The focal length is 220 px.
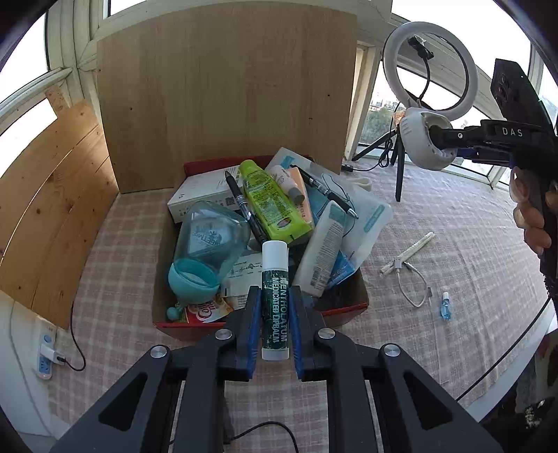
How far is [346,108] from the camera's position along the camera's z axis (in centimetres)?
36.8

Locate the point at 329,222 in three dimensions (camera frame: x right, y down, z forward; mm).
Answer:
(63, -16, 243)

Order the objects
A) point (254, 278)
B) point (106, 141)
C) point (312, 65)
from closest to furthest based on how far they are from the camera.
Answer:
point (254, 278) → point (312, 65) → point (106, 141)

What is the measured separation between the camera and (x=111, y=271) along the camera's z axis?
1.030ft

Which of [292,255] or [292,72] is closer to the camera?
[292,255]

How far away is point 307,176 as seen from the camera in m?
0.312

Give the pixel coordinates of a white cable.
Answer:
[401,285]

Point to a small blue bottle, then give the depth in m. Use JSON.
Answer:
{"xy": [446, 309], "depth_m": 0.285}

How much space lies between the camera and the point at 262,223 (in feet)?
0.830

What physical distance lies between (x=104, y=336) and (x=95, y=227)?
250mm

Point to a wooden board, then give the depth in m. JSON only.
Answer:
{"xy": [226, 94], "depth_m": 0.334}

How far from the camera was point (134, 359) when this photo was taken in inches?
9.08

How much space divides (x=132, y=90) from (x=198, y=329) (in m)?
0.458

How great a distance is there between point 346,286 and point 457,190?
2.200 feet

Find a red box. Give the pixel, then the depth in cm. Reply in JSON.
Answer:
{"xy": [349, 309], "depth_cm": 21.6}

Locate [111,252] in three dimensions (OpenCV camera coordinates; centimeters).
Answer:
(-33.0, 3.3, 33.8)

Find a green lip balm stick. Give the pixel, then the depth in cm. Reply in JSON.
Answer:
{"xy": [274, 300], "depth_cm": 11.3}

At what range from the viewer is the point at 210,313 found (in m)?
0.241

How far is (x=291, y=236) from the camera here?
0.233 meters

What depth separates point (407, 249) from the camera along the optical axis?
1.237ft

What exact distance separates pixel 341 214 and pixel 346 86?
291 millimetres

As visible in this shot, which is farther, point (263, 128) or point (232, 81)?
point (263, 128)
